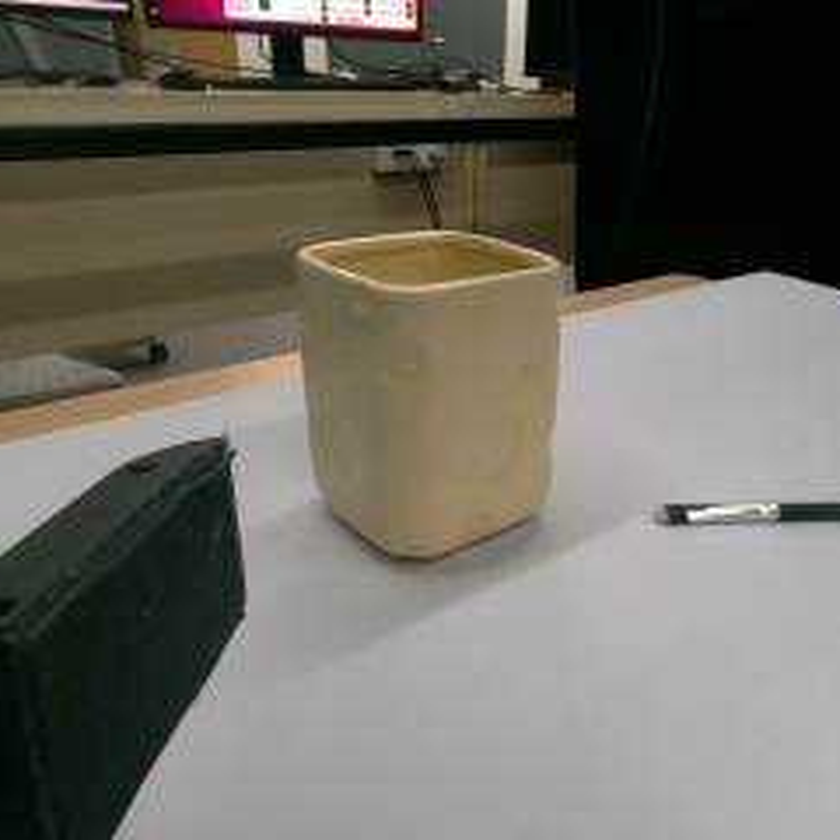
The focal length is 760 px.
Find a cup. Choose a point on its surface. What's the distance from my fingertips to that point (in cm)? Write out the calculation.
Where the fingertips would meet: pixel (580, 470), depth ≈ 11.4 cm
Cup: pixel (428, 327), depth ≈ 25.2 cm
Ahead = object depth - fingertip depth = 25.2 - 11.4 = 13.8 cm
Right of the fingertips ≈ -3.8 cm
Down from the fingertips ≈ -3.8 cm
Distance = sqrt(ahead^2 + right^2 + down^2) = sqrt(13.8^2 + (-3.8)^2 + (-3.8)^2) = 14.8 cm
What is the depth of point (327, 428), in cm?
29.6
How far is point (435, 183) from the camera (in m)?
1.696
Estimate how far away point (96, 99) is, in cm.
121.2
